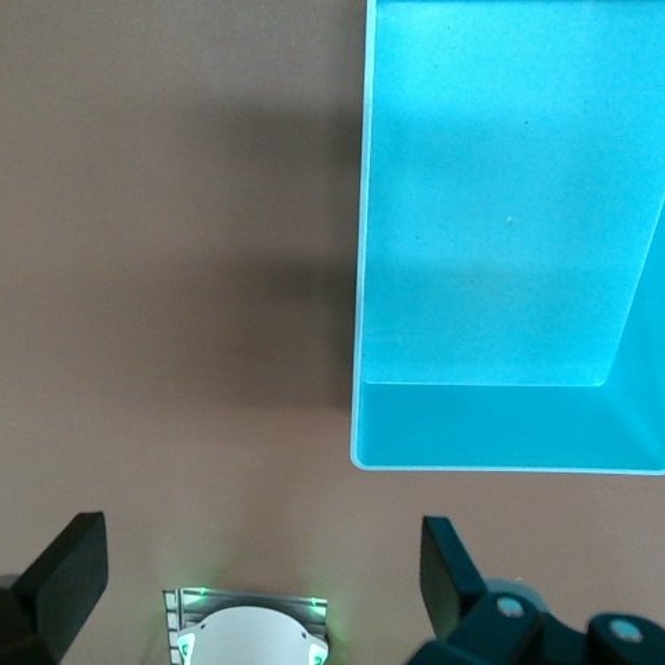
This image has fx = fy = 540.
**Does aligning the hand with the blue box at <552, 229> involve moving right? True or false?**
true

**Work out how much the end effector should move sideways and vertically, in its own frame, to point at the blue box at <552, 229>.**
In the end effector's frame, pointing the fingers straight at the blue box at <552, 229> calls for a shift of 20.5 cm to the right and 11.2 cm up.

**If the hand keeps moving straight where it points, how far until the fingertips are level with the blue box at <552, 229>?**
The gripper's remaining advance to be level with the blue box at <552, 229> is 26.1 cm.

